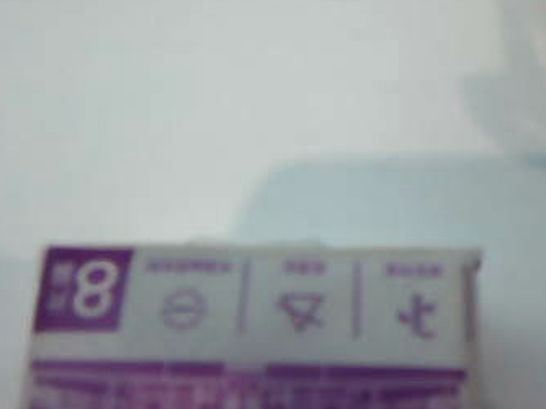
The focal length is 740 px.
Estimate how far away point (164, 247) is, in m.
0.088
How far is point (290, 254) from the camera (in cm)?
8.7
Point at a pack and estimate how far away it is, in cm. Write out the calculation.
Location: (250, 373)
Edge pixels: (25, 377), (478, 377)
Size in pixels = 478 - 25 = 453 px
Actual size ≈ 5.0 cm
Distance = focal length · actual size / size in pixels = 740 · 5.0 / 453 = 8.2 cm
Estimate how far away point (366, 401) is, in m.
0.082
